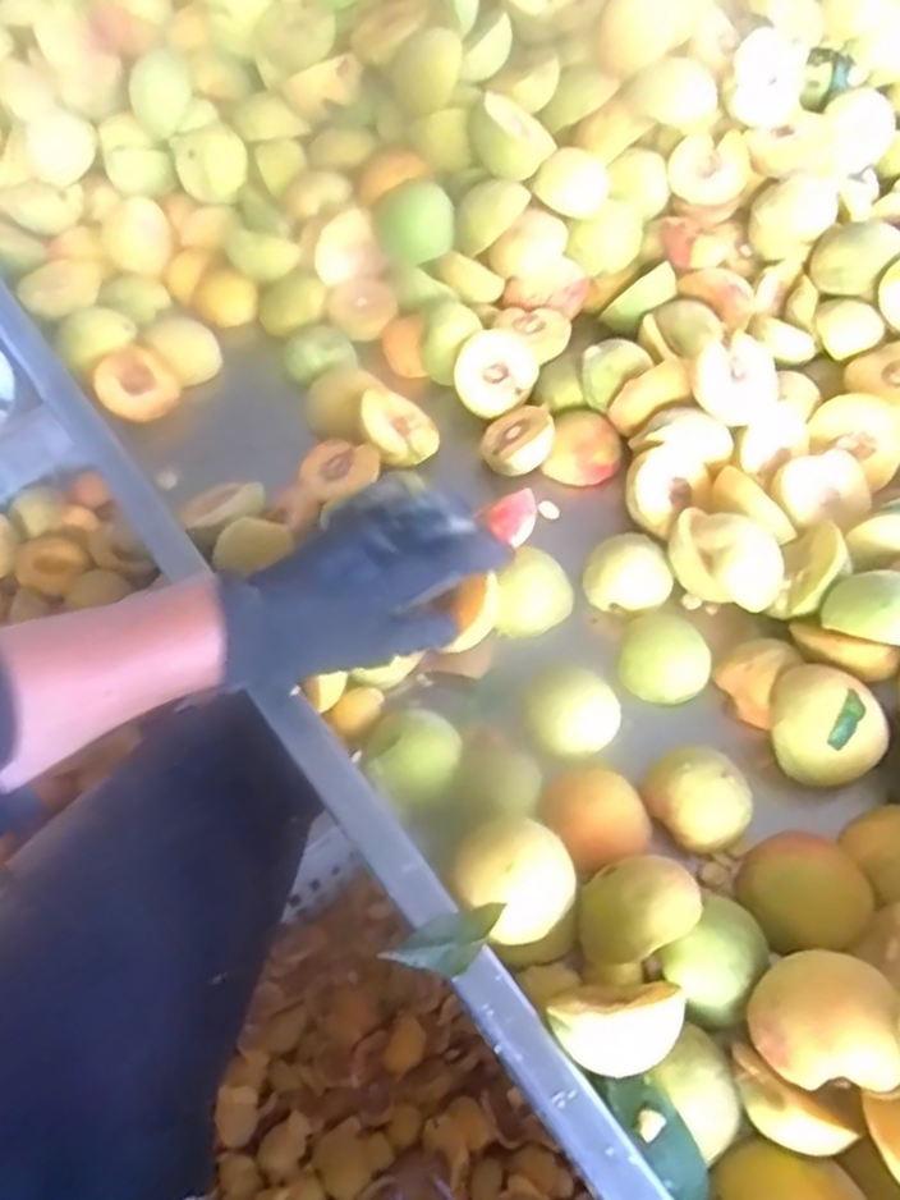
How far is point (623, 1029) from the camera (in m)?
0.340
